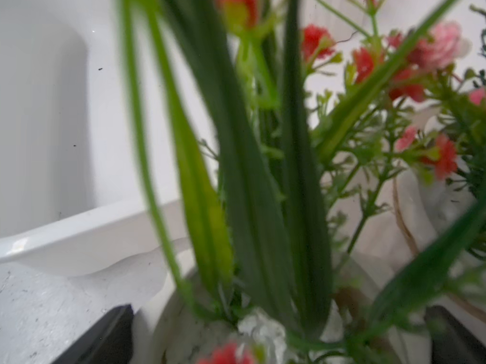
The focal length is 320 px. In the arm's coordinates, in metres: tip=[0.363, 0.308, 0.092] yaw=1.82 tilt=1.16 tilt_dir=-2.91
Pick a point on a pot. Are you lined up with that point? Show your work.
Pot: pixel (158, 326)
Spot straight below the gripper: (273, 362)
Offset right in the picture ≈ -0.034 m
Offset up in the picture ≈ -0.003 m
Picture right, in the arm's axes = (cos(yaw), sin(yaw)) = (cos(1.82), sin(1.82)) = (-0.247, 0.969)
Picture up, in the arm's axes = (-sin(yaw), cos(yaw)) = (-0.969, -0.247)
Move = offset right × picture right + offset up × picture up = -0.034 × (-0.247, 0.969) + (-0.003) × (-0.969, -0.247) = (0.011, -0.032) m
Target = tip + move = (0.363, 0.308) + (0.011, -0.032) = (0.374, 0.276) m
Length of the move = √(0.011² + (-0.032)²) = 0.034 m
Lined up (within 0.02 m)? 0.034 ≥ 0.02, so no
